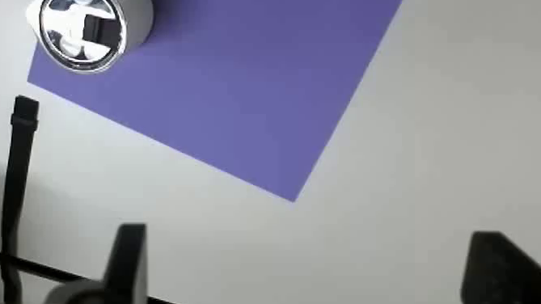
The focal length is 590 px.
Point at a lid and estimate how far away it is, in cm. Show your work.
Pixel: (82, 23)
Opposite edges: (40, 25), (124, 25)
Apparent span = 124 - 40 = 84 px
Actual span ≈ 7.9 cm
Depth = focal length · actual span / apparent span = 590 · 7.9 / 84 = 55.5 cm
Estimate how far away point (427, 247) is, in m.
0.661
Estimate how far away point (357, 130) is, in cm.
62.1
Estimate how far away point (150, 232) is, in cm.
72.0
